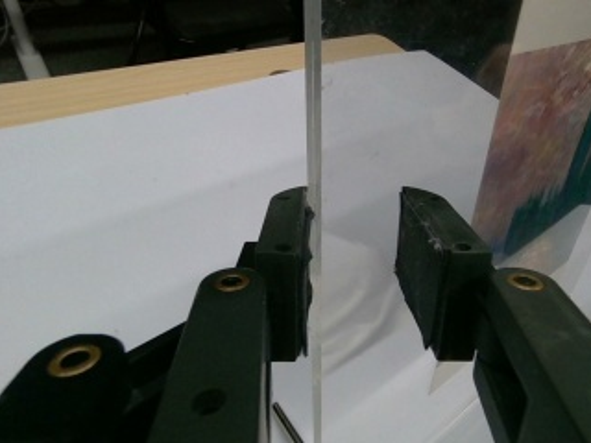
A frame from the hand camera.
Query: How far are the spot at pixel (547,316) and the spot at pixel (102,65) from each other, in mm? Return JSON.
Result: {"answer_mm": 1737}
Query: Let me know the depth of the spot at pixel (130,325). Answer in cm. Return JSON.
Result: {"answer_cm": 26.6}
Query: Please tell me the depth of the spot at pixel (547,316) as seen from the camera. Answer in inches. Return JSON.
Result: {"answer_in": 2.4}
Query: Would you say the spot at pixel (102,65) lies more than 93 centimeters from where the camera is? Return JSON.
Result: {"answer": true}
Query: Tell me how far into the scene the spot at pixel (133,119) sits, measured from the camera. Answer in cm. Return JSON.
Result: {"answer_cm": 40.2}
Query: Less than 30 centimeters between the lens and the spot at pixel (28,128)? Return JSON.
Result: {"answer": false}
